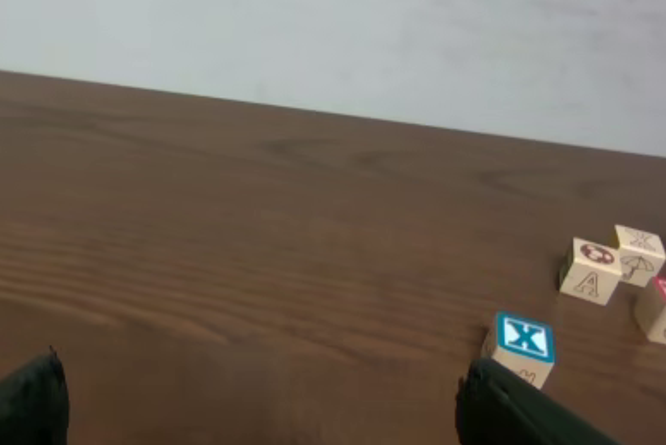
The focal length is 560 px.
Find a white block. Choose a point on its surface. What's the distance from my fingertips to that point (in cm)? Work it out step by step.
Where the fingertips would meet: pixel (258, 386), depth ≈ 9.5 cm
White block: pixel (641, 248), depth ≈ 38.3 cm
Ahead = object depth - fingertip depth = 38.3 - 9.5 = 28.8 cm
Right of the fingertips ≈ 26.2 cm
Down from the fingertips ≈ 0.8 cm
Total distance = √(ahead² + right² + down²) = √(28.8² + 26.2² + 0.8²) = 38.9 cm
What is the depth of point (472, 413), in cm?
9.1
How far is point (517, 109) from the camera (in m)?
0.583
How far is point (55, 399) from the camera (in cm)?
9.4
